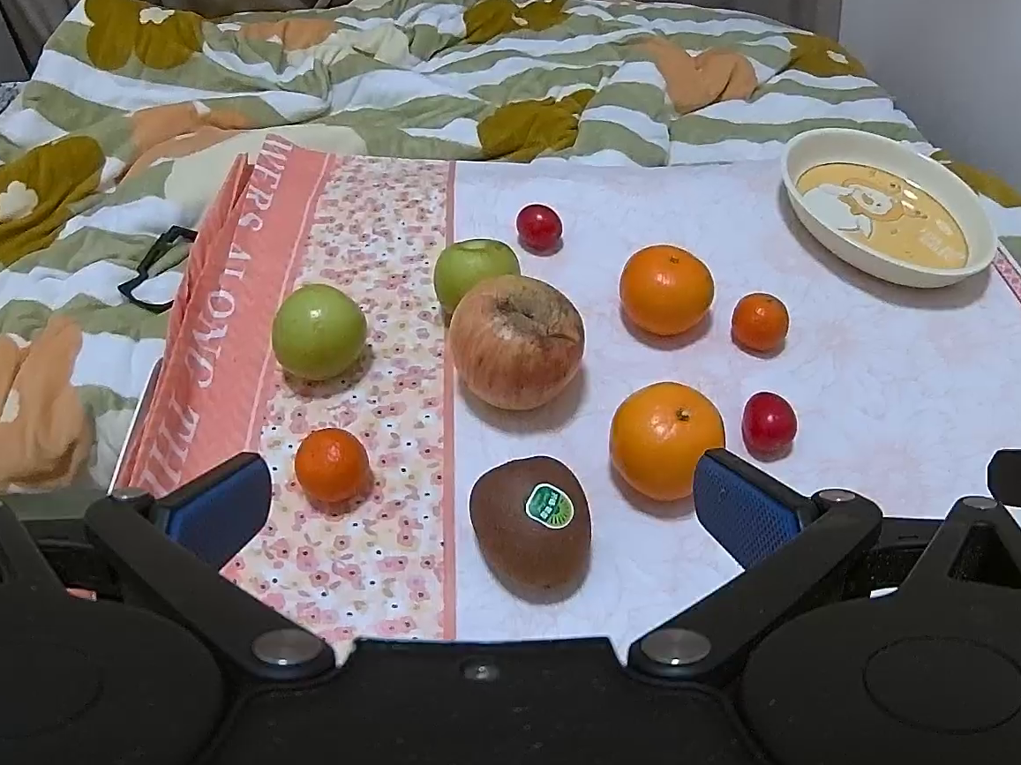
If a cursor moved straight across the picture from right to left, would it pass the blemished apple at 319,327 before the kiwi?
no
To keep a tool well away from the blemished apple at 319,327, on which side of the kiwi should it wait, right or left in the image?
right
